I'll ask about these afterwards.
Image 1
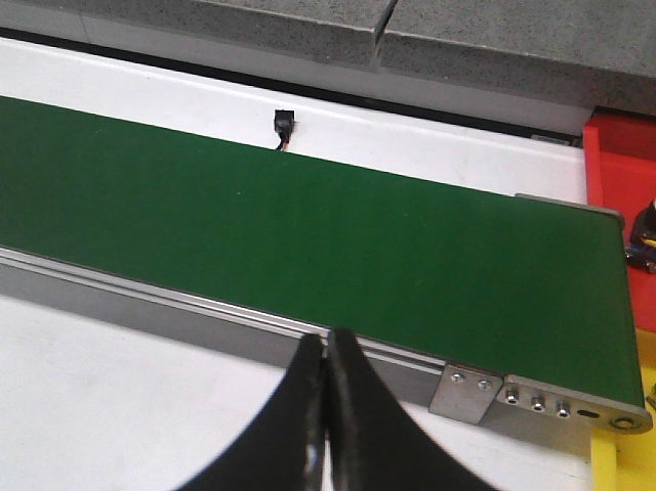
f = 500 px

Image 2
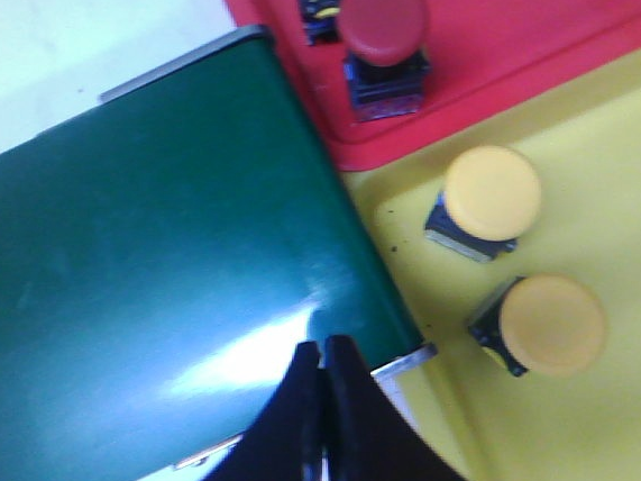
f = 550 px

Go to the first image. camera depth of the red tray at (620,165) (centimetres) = 50.9
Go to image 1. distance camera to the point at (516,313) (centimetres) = 31.6
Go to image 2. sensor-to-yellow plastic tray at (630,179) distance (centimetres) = 29.2
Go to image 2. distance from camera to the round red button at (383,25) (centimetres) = 22.8
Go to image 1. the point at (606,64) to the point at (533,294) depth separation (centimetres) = 13.2
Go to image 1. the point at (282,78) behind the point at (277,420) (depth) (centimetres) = 50.2
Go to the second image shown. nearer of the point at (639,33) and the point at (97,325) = point at (97,325)
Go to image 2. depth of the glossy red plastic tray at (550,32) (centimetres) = 30.4
